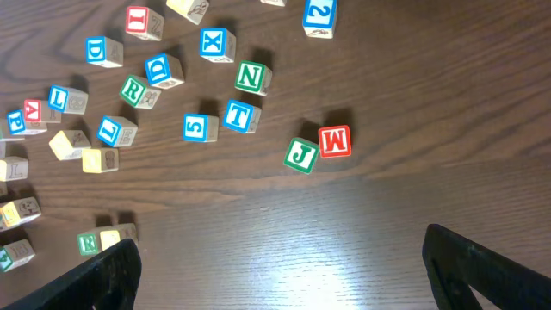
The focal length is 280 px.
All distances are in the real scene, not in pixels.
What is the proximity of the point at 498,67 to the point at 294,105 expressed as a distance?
0.661ft

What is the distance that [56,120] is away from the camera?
399 millimetres

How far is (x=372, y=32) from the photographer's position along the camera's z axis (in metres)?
0.291

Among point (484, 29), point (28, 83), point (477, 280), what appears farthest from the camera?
point (28, 83)

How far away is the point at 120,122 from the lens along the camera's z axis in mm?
349

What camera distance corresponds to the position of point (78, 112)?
1.265 feet

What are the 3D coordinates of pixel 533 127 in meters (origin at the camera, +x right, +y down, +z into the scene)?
(0.246, -0.025, 0.261)

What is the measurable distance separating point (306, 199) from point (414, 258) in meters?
0.129

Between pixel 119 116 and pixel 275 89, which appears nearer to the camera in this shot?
pixel 275 89

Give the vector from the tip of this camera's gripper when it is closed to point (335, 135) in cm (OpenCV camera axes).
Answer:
(6.2, -5.3, 18.3)

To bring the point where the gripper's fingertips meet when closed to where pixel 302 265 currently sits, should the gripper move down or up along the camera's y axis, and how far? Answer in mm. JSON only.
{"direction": "down", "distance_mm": 97}

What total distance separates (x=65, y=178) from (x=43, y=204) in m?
0.062

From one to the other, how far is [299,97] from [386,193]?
14.1 centimetres

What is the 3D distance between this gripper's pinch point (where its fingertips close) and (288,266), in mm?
258

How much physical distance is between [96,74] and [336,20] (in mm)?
325

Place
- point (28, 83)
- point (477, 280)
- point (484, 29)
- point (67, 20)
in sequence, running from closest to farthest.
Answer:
point (477, 280), point (484, 29), point (67, 20), point (28, 83)

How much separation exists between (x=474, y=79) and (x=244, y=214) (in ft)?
0.933

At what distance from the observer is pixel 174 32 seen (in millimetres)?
349

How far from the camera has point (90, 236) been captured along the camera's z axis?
343mm

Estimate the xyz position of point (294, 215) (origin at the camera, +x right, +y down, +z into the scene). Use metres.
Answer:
(0.025, 0.073, 0.326)

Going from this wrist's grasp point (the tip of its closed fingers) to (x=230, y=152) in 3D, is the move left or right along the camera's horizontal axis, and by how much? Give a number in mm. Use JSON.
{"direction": "left", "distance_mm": 51}

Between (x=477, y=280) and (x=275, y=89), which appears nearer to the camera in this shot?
(x=477, y=280)

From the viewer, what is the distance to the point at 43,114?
0.380 m

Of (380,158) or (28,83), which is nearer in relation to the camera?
(380,158)

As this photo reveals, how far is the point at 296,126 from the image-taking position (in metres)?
0.318

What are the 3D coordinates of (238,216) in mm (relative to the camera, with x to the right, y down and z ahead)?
(-43, 78, 344)

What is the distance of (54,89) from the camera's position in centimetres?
36.6
